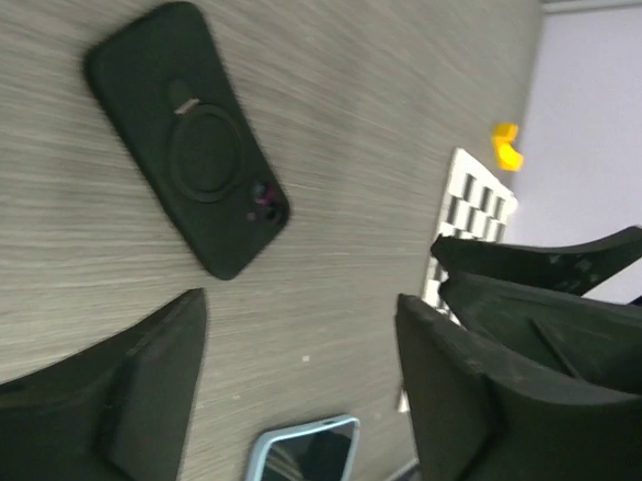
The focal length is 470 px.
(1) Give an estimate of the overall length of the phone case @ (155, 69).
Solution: 15.1 cm.
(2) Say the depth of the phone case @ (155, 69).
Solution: 23.6 cm.
